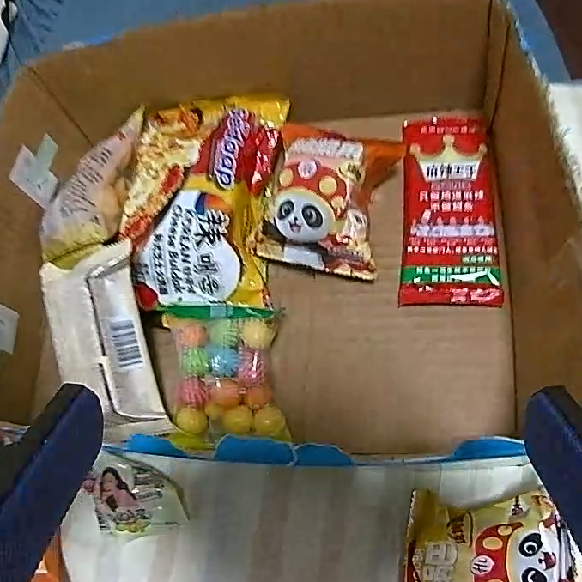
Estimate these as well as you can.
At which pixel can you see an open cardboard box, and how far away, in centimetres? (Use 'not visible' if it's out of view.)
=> 537,206, 25.4 cm
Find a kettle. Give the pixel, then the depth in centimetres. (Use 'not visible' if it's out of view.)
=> not visible
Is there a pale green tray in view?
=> no
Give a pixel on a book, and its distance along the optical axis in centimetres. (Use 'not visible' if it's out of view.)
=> not visible
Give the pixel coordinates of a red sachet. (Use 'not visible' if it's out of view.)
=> 450,210
